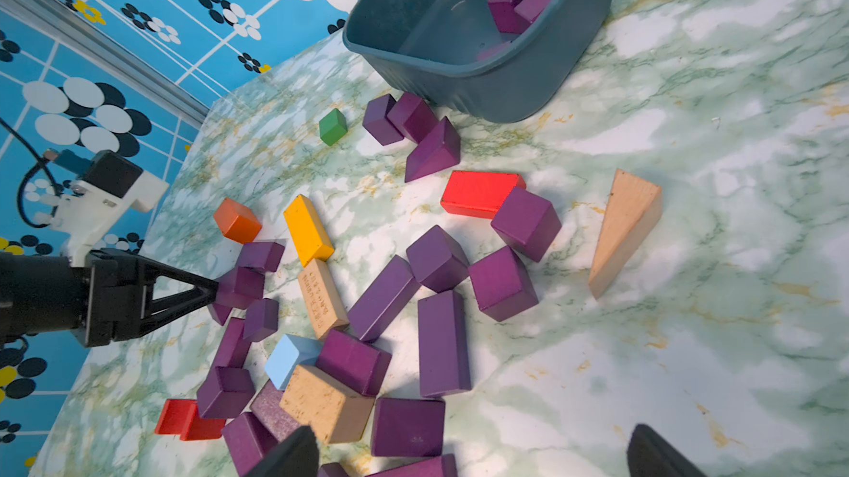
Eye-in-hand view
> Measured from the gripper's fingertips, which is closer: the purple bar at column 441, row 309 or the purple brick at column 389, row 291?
The purple bar.
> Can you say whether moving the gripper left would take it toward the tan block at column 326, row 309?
Yes.
